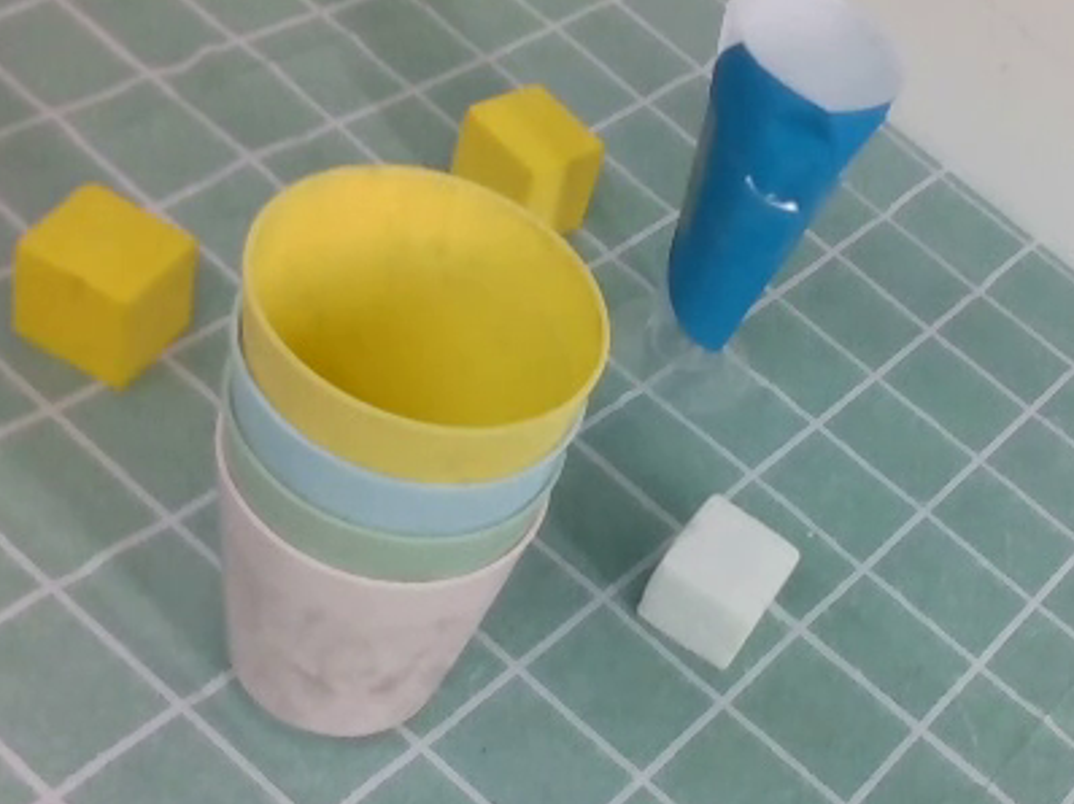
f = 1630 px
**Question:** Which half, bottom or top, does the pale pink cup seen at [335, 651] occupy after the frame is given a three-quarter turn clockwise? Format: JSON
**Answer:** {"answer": "bottom"}

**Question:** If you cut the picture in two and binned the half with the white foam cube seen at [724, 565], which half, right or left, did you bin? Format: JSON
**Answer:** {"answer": "right"}

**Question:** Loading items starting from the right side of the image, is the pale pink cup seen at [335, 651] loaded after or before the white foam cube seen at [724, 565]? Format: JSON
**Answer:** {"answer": "after"}

